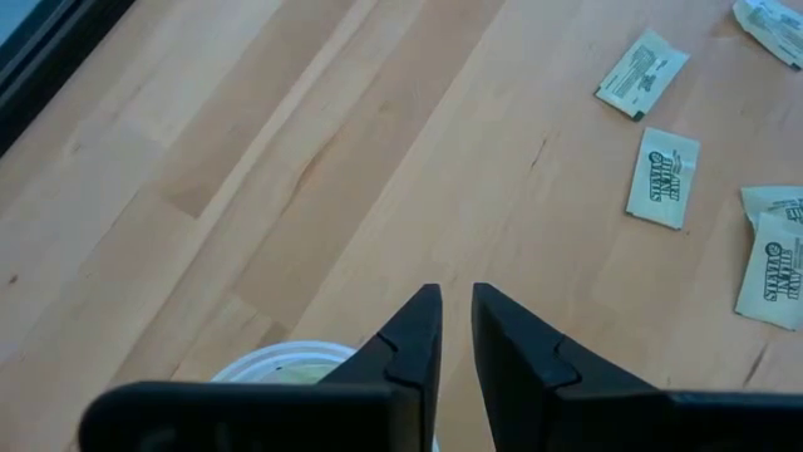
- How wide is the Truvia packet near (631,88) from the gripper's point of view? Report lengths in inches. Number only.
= 1.3
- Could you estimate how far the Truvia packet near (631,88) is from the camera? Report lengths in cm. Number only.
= 27.0
